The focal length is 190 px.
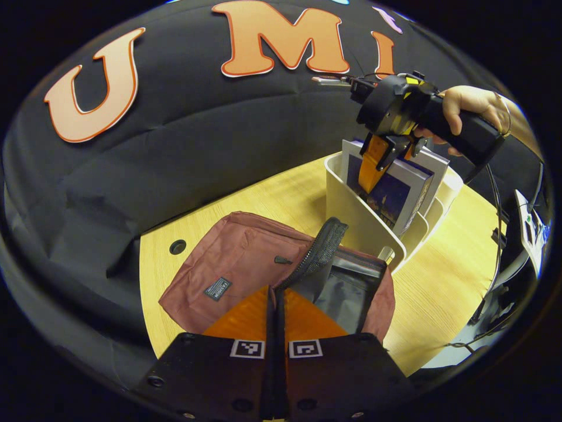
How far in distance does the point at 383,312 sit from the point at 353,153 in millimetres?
316

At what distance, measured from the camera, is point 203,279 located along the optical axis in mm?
298

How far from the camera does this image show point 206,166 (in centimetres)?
44.9

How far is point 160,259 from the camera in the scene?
427 millimetres

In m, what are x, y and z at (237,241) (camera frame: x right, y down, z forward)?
(-0.083, 0.068, 0.352)

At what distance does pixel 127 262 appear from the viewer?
41.5 centimetres

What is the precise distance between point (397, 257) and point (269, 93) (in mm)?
480

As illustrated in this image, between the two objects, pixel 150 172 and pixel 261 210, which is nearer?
pixel 150 172

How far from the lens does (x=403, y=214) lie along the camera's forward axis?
9.79 inches

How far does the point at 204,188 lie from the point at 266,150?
0.215 m

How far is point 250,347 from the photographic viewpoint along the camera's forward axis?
60 mm

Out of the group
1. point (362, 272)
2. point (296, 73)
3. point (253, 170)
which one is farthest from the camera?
point (253, 170)

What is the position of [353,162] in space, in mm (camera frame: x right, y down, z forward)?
(130, -98, 308)

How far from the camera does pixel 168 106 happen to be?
0.901ft

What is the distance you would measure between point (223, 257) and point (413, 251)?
39.5 cm

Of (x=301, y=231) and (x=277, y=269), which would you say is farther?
(x=301, y=231)

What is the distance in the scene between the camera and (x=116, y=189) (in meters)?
0.326

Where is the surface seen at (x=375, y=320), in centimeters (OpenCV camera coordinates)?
(16.2, 20.4, 23.3)

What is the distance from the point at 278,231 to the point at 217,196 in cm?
28.6

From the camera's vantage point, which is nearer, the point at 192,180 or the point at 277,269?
the point at 277,269

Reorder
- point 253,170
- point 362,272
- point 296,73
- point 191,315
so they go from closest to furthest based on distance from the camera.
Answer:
point 191,315, point 362,272, point 296,73, point 253,170

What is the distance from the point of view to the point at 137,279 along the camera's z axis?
40.2 centimetres

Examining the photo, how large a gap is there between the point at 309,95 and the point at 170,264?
65.4 cm
